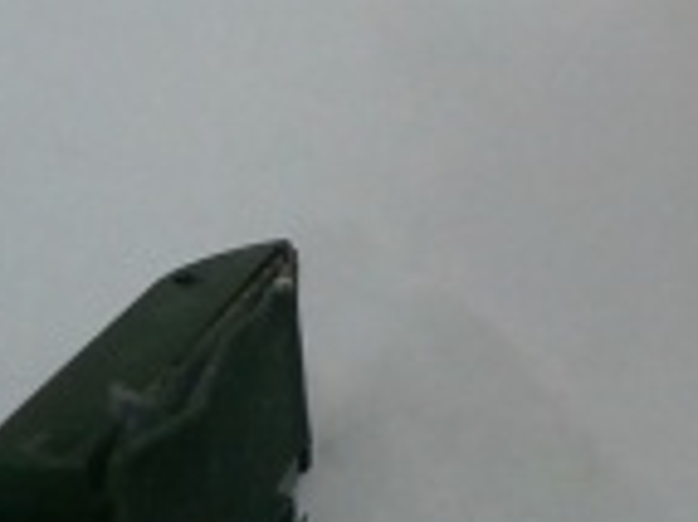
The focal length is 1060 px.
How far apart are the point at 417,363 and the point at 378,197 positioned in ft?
0.07

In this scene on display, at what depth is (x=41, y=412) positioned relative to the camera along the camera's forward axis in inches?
2.78

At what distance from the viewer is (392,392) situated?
11.1cm

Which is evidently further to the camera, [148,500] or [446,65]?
[446,65]

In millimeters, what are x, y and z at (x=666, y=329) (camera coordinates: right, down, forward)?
(33, 7, 107)

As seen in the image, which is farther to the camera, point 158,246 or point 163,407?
point 158,246

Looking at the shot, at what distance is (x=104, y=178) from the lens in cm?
13.1

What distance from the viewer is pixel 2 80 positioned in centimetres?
14.0

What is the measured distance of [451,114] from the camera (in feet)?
0.41

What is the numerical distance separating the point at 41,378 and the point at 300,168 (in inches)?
1.36

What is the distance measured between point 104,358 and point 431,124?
59mm

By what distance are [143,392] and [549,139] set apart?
2.52 inches

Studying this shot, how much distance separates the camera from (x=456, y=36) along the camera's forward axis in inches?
5.11

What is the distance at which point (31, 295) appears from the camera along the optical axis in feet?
0.41

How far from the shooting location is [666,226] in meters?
0.11

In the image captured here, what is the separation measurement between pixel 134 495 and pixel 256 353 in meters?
0.02

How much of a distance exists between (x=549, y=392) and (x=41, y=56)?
0.08 meters

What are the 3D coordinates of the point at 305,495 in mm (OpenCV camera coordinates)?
(-4, 23, 108)

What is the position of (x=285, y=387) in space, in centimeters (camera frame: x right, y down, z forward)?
(-0.5, 1.0, 8.9)

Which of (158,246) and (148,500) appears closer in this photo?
(148,500)

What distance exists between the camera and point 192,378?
0.07 m
